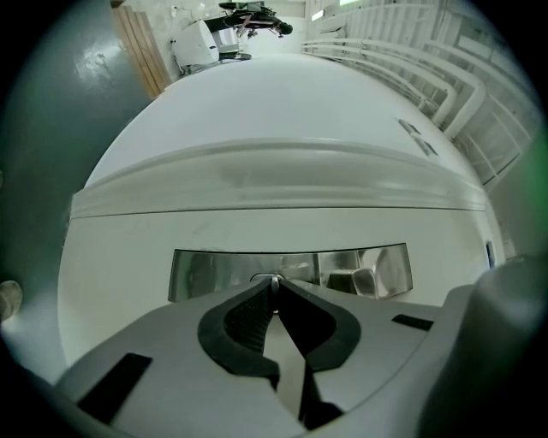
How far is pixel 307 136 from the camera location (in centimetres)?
19.9

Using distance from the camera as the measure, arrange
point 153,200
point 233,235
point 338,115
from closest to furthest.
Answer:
1. point 233,235
2. point 153,200
3. point 338,115

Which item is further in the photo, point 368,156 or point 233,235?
point 368,156

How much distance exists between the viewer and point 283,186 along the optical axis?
169mm

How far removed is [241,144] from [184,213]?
5.36 inches

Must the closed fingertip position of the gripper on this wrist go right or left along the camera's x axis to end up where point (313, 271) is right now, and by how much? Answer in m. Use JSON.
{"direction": "right", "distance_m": 0.036}

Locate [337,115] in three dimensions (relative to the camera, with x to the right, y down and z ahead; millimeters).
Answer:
(145, -228, 233)

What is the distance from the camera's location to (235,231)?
15.4 centimetres

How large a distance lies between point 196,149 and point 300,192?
190 mm

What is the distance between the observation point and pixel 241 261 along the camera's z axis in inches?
5.43

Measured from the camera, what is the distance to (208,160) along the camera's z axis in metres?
0.180

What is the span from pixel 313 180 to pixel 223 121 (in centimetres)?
23.4

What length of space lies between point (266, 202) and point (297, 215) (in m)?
0.043

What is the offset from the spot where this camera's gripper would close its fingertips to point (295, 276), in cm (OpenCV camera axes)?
(1.6, 1.2, 2.0)

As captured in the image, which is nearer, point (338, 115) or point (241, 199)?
point (241, 199)

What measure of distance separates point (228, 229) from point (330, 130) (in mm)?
251

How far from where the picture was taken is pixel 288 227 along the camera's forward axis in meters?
0.155

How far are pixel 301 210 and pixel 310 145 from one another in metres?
0.104

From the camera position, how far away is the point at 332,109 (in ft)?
0.786

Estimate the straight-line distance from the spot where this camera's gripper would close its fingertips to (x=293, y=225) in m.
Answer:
0.064

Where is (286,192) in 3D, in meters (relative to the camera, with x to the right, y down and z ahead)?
(0.017, -0.030, 0.169)

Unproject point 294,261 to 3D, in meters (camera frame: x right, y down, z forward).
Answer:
(0.022, 0.050, 0.136)

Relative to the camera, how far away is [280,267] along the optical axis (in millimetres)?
134

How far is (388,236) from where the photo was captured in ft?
0.486

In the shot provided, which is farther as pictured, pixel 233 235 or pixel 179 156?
pixel 179 156

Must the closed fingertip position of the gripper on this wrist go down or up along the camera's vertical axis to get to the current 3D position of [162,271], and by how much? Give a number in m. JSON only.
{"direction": "down", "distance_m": 0.022}

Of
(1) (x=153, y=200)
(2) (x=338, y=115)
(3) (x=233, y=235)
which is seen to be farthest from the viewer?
(2) (x=338, y=115)
